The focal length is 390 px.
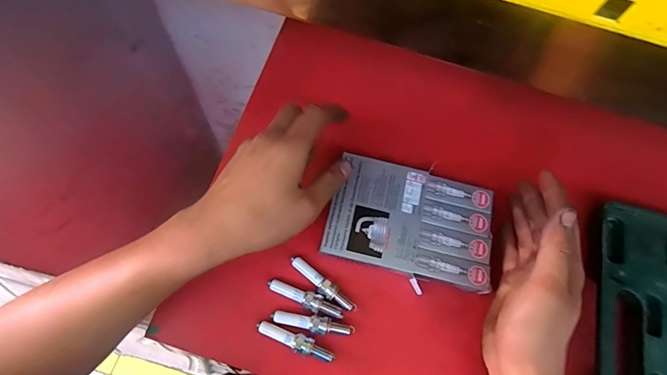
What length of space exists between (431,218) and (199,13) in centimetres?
48.0

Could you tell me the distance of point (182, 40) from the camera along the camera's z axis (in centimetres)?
66.7

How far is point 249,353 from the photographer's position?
0.34 m

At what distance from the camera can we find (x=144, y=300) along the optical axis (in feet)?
1.02

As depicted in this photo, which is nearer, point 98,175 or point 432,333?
point 432,333

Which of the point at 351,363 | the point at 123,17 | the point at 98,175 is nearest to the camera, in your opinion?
the point at 351,363

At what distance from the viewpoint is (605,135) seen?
44.3 cm

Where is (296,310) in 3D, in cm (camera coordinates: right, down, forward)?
(-3.3, 11.1, 35.3)

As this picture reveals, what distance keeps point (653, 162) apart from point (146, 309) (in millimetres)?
540

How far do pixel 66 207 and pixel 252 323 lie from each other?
37.9cm

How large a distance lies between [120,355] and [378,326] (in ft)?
4.25

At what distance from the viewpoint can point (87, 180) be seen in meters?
0.59

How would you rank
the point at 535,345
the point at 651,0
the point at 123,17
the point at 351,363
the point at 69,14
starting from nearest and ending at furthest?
the point at 651,0 → the point at 535,345 → the point at 351,363 → the point at 69,14 → the point at 123,17

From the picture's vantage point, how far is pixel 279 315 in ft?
1.15

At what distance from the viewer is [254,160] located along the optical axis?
30.8 centimetres

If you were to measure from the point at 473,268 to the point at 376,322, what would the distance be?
103 millimetres

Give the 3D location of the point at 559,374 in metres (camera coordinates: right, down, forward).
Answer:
(0.160, 0.133, 0.278)

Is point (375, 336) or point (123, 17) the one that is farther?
point (123, 17)

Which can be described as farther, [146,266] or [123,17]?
[123,17]

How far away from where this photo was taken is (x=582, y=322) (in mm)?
360

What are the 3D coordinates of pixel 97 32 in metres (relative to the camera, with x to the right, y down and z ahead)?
(-0.300, -0.197, 0.497)

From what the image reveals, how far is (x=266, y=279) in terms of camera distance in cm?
36.3

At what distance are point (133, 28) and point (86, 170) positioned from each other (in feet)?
0.71
